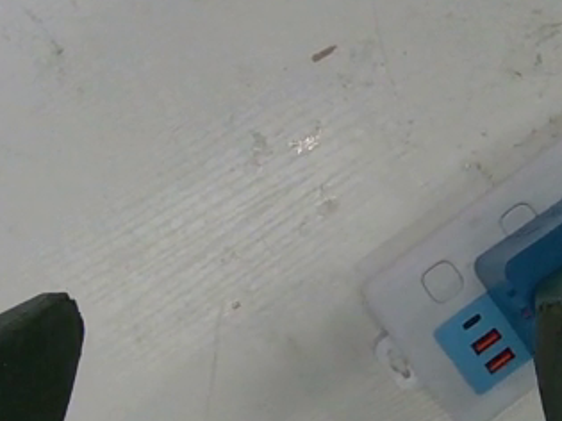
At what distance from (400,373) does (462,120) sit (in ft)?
0.397

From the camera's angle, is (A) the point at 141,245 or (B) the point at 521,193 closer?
(B) the point at 521,193

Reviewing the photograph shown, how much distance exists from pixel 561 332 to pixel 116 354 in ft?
0.876

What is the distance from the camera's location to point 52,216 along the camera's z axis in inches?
14.46

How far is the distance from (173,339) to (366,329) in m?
0.089

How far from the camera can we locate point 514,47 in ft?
1.174

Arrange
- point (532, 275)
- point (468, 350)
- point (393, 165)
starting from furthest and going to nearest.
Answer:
point (393, 165) → point (468, 350) → point (532, 275)

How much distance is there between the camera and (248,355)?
35.8cm

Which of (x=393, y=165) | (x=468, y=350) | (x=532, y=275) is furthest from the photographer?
(x=393, y=165)

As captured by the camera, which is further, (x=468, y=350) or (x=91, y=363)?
(x=91, y=363)

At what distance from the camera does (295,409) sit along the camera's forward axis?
1.165 ft

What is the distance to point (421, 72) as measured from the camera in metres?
0.360

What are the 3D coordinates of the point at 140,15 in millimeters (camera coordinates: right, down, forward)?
(-66, -92, 370)

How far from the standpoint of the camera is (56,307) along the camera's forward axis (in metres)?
0.141

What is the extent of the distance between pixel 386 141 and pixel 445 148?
0.028 meters

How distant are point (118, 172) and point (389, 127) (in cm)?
12.8

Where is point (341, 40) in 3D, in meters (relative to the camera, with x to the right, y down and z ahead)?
(0.029, -0.080, 0.363)

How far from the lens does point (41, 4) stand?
1.224 feet

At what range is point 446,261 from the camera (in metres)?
0.325

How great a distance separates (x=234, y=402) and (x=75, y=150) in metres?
0.138

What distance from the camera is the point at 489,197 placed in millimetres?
327

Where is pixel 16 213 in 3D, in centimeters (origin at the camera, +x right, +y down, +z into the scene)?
(-12.2, 0.1, 36.8)

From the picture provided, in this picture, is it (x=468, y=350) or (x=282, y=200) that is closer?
(x=468, y=350)
